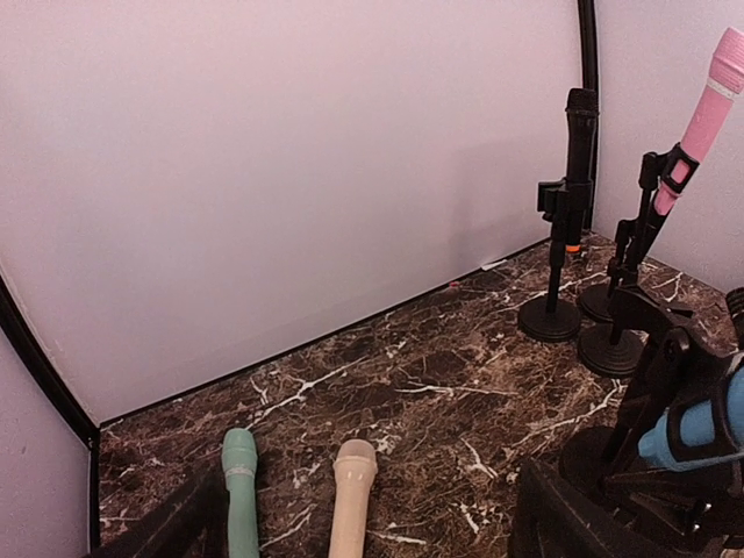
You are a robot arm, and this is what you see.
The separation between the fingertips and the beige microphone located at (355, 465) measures 34 centimeters.
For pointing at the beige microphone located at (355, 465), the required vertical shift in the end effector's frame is down.
